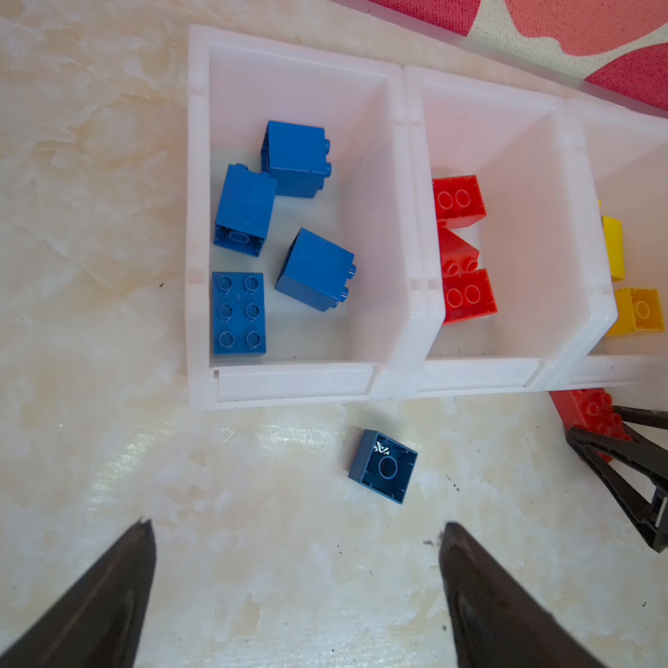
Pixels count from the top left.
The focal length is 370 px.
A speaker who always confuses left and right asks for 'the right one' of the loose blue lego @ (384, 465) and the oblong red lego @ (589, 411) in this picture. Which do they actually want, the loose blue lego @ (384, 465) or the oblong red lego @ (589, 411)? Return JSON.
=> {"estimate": "the loose blue lego"}
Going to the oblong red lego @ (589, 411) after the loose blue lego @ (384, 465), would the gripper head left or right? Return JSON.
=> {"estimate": "right"}
